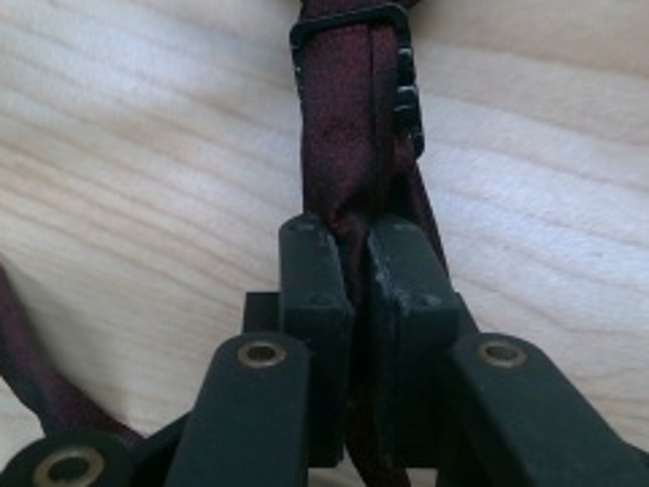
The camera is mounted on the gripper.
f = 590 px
Quick one: the small black slide buckle seen at (x=396, y=58) or the spot at (x=485, y=114), which is farther out from the camera?
The spot at (x=485, y=114).

Quick one: the spot at (x=450, y=44) or the spot at (x=355, y=63), which is farther out from the camera?
The spot at (x=450, y=44).

Quick one: the spot at (x=412, y=331) or the spot at (x=228, y=41), which is farther out from the camera?
The spot at (x=228, y=41).

